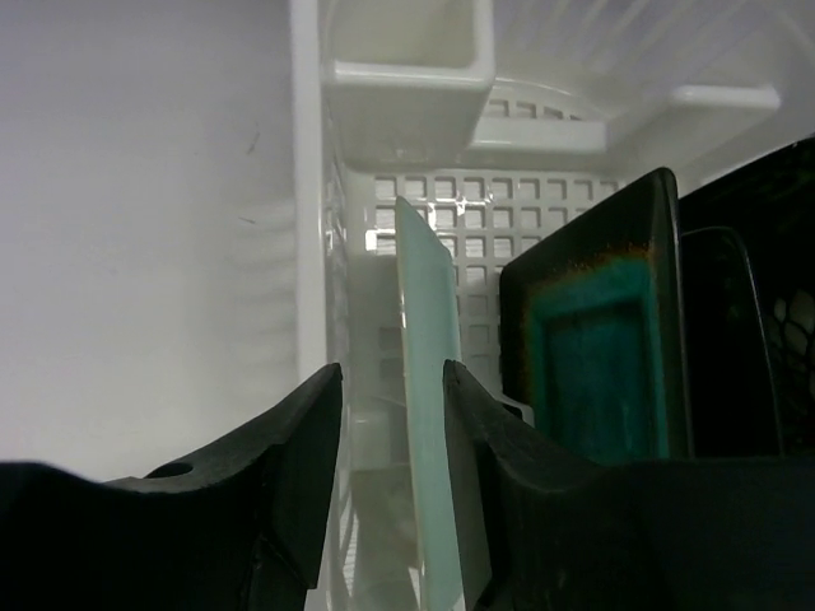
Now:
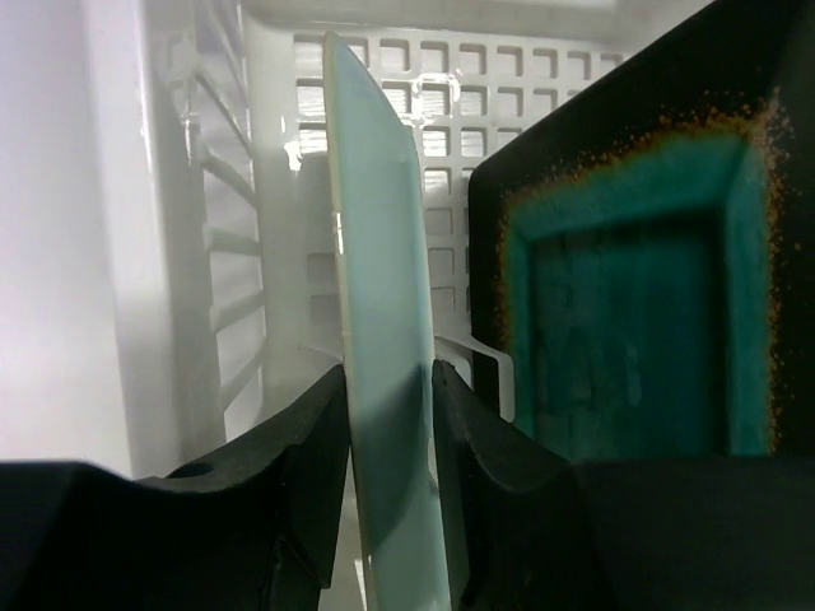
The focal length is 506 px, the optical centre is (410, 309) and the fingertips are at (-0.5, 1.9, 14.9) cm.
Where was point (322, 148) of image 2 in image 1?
[391, 252]
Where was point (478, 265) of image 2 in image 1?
[507, 338]
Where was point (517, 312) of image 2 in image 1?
[536, 374]
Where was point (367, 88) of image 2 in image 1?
[421, 225]
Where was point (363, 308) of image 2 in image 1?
[417, 359]
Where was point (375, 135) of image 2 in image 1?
[425, 252]
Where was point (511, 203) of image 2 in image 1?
[529, 292]
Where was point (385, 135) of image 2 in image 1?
[431, 252]
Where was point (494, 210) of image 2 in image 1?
[518, 297]
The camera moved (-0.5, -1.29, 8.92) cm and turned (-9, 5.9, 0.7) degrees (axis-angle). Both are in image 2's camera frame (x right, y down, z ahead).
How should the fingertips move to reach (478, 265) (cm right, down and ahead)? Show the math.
Same point in image 1: (507, 338)
Lens distortion: small
With the camera's turn undone = (507, 338) rotated by (9, -5.9, -0.7) degrees = (454, 258)
Parallax in x = 454 - 478 = -24 px
Pixels from centre = 454 - 410 = 44 px
Depth = (focal length * move right - pixels from centre * move ahead) / parallax = (506 * (-0.5) - 44 * 8.92) / (-24) = (-253 - 392.48) / (-24) = -645.48 / (-24) = 26.9 cm
Right of the camera = (x - centre x) * depth / focal length = (478 - 410) * 26.9 / 506 = 3.6 cm
Down from the camera = (y - centre y) * depth / focal length = (265 - 309) * 26.9 / 506 = -2.3 cm
Offset = (right, down, depth) - fingertips = (3.6, -2.3, 26.9) - (-0.5, 1.9, 14.9) = (4.1, -4.2, 12.0) cm
Would the fingertips close on that exact spot? no
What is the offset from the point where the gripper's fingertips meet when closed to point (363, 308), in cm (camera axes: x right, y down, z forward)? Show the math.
Same point in image 1: (417, 359)
Lens distortion: small
With the camera's turn undone = (417, 359) rotated by (9, -5.9, -0.7) degrees = (365, 280)
Parallax in y = 280 - 308 = -28 px
Pixels from centre = 280 - 309 = -29 px
Depth = (focal length * move down - pixels from centre * move ahead) / parallax = (506 * (-1.29) - (-29) * 8.92) / (-28) = (-652.74 - (-258.68)) / (-28) = -394.06 / (-28) = 14.1 cm
Right of the camera = (x - centre x) * depth / focal length = (363 - 410) * 14.1 / 506 = -1.3 cm
Down from the camera = (y - centre y) * depth / focal length = (308 - 309) * 14.1 / 506 = 0.0 cm
Offset = (right, down, depth) - fingertips = (-1.3, 0.0, 14.1) - (-0.5, 1.9, 14.9) = (-0.8, -1.9, -0.8) cm
Would the fingertips close on that exact spot? no
